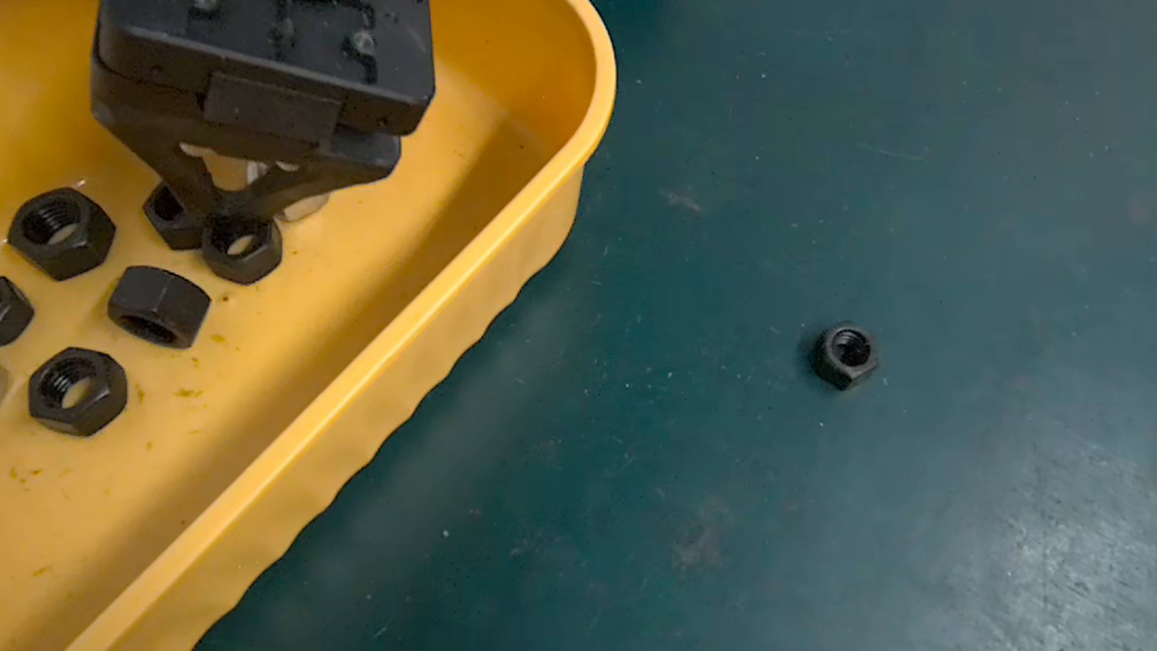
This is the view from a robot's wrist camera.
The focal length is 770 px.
The nut at pixel column 59, row 230 measures 3cm across.
Relative to the camera, the nut at pixel column 59, row 230 sits at a depth of 25cm.
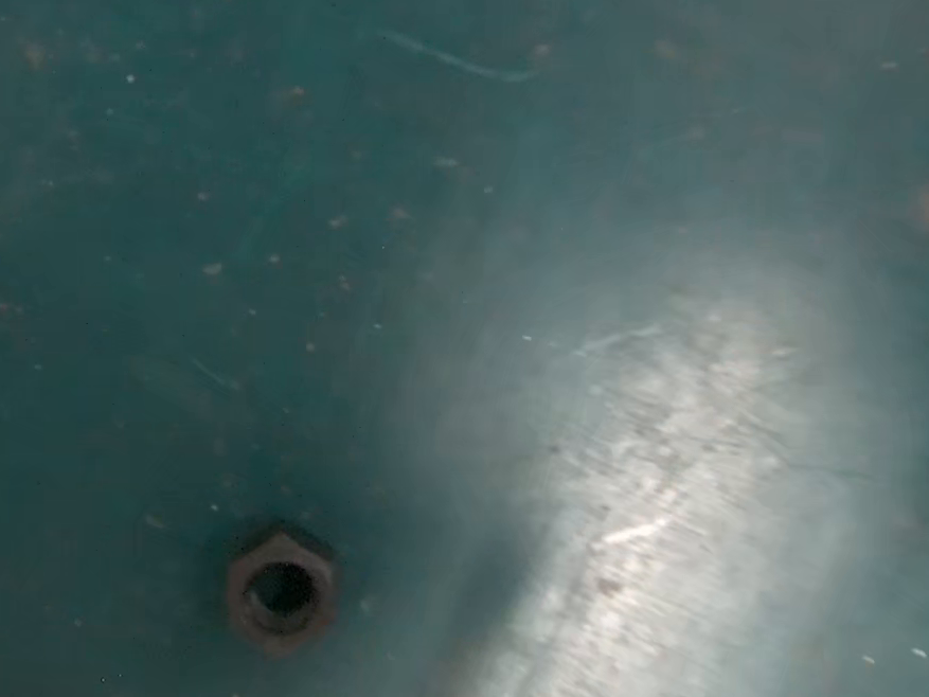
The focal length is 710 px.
Relative to the camera, the nut at pixel column 283, row 576 sits at a depth of 12cm.
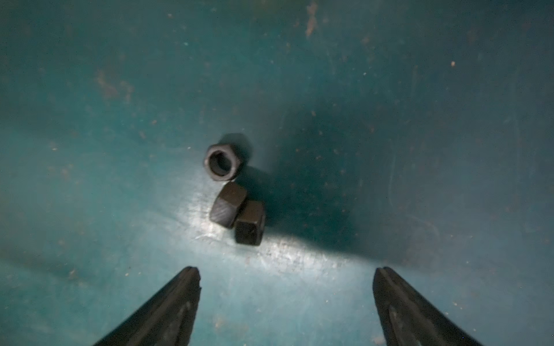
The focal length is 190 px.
Relative to the camera, the black nut at pixel column 222, row 161 sits at a depth of 11cm.
